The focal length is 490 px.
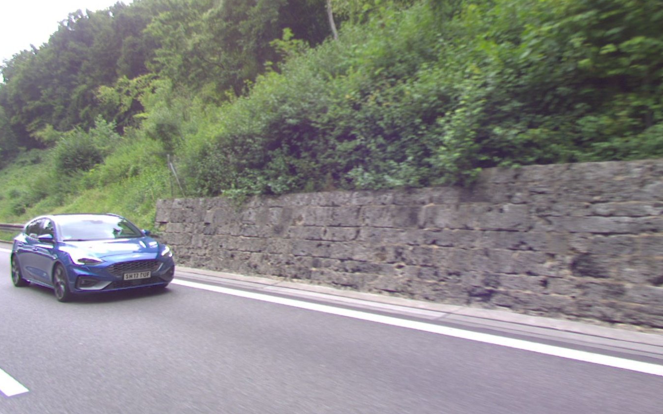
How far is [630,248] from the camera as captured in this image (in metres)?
5.52

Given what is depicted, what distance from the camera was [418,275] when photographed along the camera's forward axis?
7512 millimetres

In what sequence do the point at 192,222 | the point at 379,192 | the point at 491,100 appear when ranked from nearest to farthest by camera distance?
the point at 491,100 < the point at 379,192 < the point at 192,222

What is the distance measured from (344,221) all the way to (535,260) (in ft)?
12.0

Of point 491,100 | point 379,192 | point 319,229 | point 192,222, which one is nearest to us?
point 491,100

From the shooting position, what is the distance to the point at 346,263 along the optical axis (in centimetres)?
860

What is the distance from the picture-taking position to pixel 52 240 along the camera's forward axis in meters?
10.0

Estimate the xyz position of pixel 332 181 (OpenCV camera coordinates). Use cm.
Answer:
(2, -49, 959)

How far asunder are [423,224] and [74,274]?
6612 mm

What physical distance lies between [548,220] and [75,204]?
26.7 meters

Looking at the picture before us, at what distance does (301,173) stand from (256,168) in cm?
148

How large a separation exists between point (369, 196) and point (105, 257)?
17.6ft

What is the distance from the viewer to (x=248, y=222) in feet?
36.0

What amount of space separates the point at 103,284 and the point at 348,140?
5.58m

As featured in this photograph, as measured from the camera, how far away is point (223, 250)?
37.5 feet

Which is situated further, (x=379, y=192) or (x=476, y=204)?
(x=379, y=192)

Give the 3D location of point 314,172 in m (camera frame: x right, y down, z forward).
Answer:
(-0.35, -0.69, 10.13)

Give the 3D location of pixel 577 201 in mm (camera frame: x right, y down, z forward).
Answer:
(3183, -63, 6128)

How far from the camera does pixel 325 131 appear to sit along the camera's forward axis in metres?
9.85

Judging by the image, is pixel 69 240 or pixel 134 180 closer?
pixel 69 240

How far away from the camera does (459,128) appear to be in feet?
24.6

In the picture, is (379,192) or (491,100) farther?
(379,192)

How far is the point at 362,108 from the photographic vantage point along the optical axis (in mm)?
9868
